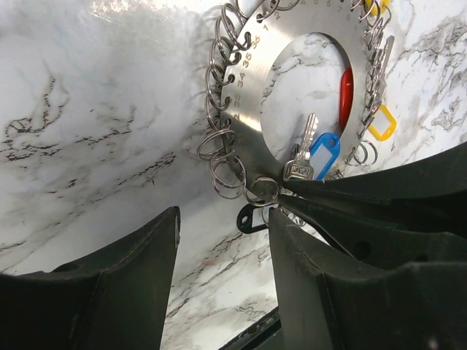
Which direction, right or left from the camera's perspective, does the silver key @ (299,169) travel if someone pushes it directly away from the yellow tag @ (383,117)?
Left.

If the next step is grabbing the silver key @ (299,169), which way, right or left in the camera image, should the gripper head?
Right.

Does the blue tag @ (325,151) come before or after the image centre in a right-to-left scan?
Before.

